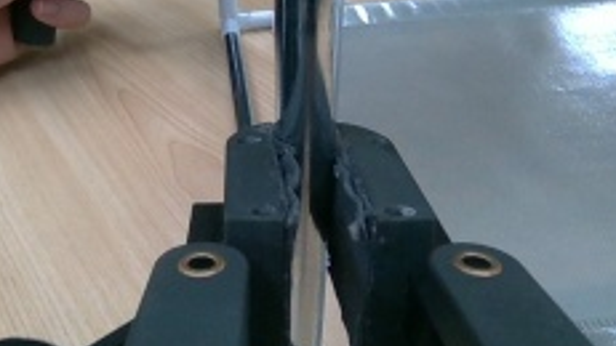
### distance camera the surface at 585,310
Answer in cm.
20.1 cm

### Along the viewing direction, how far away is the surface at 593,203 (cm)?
23.9 cm

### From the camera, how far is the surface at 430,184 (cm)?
24.8 cm

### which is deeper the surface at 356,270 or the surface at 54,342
the surface at 54,342

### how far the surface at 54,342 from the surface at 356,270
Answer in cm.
14.5 cm

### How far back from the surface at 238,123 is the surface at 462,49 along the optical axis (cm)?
5.6 cm

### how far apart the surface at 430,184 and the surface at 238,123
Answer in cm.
9.5 cm

